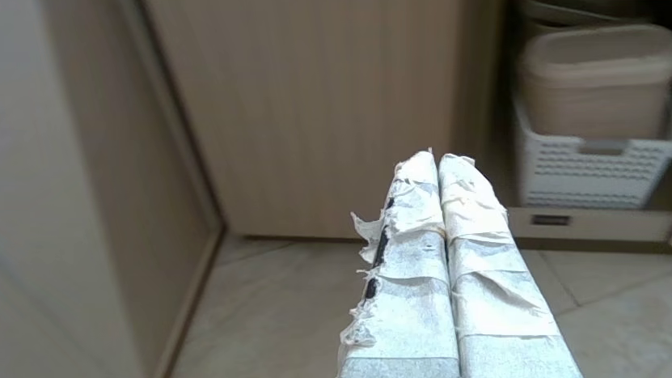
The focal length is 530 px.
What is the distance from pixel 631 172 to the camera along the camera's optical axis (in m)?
0.85

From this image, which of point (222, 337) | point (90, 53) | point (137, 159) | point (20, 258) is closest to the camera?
point (20, 258)

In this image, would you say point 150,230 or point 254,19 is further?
point 150,230

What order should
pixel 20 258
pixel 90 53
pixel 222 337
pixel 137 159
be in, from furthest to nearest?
pixel 222 337 > pixel 137 159 > pixel 90 53 > pixel 20 258

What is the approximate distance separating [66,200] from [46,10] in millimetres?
211

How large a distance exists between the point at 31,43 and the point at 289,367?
1.950ft

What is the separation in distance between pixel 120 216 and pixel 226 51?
10.77 inches

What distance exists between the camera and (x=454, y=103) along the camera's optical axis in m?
0.76

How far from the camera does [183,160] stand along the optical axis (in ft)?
3.18

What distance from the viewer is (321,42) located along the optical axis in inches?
28.83

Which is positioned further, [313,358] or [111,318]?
[313,358]

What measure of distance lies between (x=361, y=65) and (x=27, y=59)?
393 millimetres

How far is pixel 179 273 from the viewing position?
955mm

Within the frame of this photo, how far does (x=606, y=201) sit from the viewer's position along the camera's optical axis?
0.92 m

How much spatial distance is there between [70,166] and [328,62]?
13.87 inches

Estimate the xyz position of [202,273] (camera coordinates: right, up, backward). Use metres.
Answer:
(-0.250, -0.162, -1.031)

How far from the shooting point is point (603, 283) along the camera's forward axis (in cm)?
93.4

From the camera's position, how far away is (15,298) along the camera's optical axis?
57.6 centimetres

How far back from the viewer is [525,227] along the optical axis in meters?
0.95

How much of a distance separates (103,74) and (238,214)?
38.8 centimetres

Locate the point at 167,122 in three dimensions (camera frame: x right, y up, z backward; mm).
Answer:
(-273, 109, -907)

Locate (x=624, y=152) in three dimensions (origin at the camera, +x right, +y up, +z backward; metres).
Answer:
(0.480, 0.061, -0.825)

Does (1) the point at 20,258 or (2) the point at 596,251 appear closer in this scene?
(1) the point at 20,258
